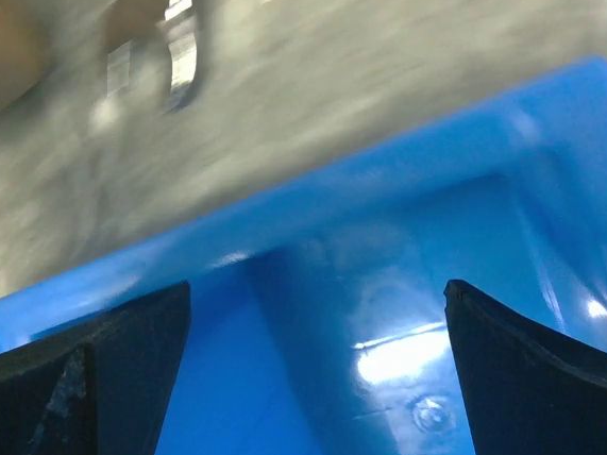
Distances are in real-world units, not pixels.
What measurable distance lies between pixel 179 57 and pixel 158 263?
0.427 ft

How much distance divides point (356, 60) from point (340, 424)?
0.556 feet

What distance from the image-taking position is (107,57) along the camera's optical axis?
0.224 m

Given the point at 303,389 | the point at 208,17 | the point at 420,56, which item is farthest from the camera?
the point at 303,389

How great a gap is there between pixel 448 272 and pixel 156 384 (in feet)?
0.412

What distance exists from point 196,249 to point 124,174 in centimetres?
14.0

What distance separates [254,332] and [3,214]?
163mm

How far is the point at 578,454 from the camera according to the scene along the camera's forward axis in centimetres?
6.4

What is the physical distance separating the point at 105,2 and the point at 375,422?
9.23 inches

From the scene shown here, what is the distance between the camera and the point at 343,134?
0.197m

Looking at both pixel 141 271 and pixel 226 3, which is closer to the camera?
pixel 141 271

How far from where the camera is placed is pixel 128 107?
22.7 centimetres

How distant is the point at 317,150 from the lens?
0.203m

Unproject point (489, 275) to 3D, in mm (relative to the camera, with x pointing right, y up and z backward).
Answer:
(78, -20, -189)

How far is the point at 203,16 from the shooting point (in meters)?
0.204

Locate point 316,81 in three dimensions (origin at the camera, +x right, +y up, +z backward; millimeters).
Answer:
(6, 62, -196)

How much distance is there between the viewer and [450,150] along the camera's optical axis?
0.099 meters

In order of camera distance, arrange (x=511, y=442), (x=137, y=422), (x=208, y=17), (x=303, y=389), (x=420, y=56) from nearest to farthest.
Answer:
(x=511, y=442), (x=137, y=422), (x=420, y=56), (x=208, y=17), (x=303, y=389)

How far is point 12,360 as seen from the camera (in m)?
0.084

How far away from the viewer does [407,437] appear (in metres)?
0.216

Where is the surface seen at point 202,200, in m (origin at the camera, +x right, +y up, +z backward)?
(-0.048, 0.013, -0.225)

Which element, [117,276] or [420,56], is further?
[420,56]

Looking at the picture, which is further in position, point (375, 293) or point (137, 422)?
point (375, 293)
